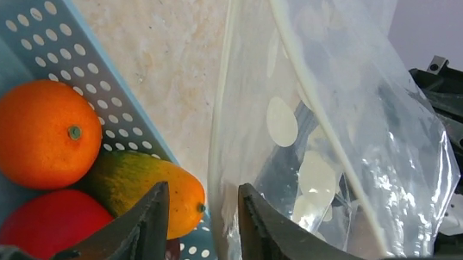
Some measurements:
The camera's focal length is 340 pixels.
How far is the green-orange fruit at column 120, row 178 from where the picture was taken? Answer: roughly 24.2 cm
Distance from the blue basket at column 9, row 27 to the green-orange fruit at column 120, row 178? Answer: roughly 13.1 cm
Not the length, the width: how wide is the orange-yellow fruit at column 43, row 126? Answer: roughly 7.2 cm
